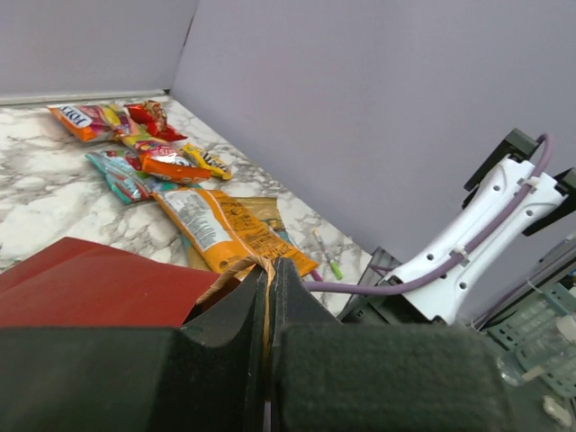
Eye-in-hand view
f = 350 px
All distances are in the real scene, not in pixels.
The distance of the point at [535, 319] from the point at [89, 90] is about 1145 millimetres.
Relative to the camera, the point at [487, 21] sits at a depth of 651 millimetres.
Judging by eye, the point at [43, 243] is 476 millimetres from the camera.
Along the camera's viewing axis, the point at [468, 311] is 871 millimetres out.
